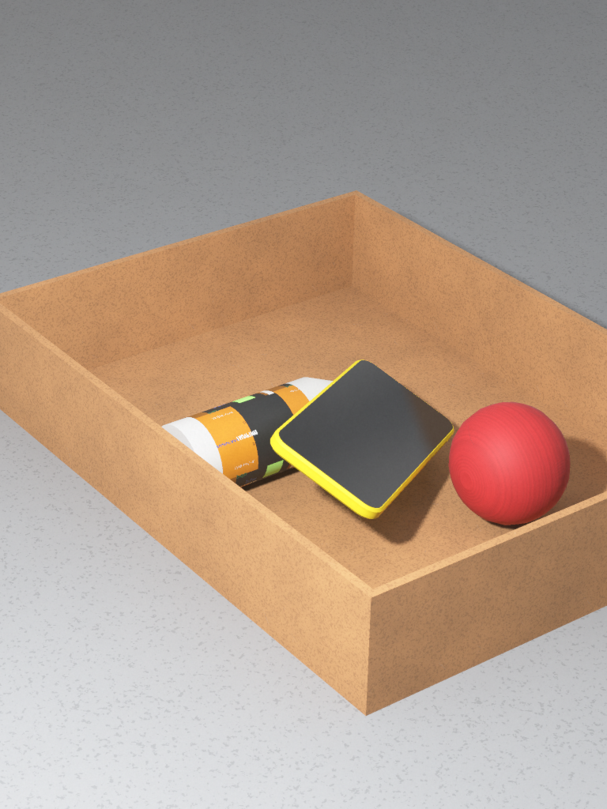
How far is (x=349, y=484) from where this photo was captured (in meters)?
1.16

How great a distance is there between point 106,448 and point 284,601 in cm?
18.1

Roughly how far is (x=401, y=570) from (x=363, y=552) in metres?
0.03

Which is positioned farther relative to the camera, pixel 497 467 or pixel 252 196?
pixel 252 196

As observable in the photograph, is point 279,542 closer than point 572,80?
Yes

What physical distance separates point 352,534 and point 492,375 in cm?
21.9

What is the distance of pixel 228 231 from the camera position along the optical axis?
4.617ft

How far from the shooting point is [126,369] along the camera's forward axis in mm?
1385

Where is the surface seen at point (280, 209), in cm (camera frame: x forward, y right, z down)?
(161.9, -1.8, -15.3)

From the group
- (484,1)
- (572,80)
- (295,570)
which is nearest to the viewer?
(295,570)

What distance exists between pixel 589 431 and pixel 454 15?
80.3 cm

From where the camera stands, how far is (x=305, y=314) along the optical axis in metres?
1.46

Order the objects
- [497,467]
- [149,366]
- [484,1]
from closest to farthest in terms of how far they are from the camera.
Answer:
[497,467]
[149,366]
[484,1]

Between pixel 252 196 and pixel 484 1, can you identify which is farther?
pixel 484 1

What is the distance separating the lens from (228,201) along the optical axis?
1.63m

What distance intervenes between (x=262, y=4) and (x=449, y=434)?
2.885 feet

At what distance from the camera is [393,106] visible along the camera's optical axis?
5.946 ft

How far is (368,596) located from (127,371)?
0.39m

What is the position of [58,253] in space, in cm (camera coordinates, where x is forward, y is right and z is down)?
(154.4, -18.3, -11.3)

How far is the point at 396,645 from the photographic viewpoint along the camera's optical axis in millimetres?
1066

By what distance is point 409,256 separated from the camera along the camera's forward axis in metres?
1.43

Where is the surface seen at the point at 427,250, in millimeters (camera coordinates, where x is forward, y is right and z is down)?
(1414, 85, -105)

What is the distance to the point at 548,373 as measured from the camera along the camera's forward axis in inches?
52.94
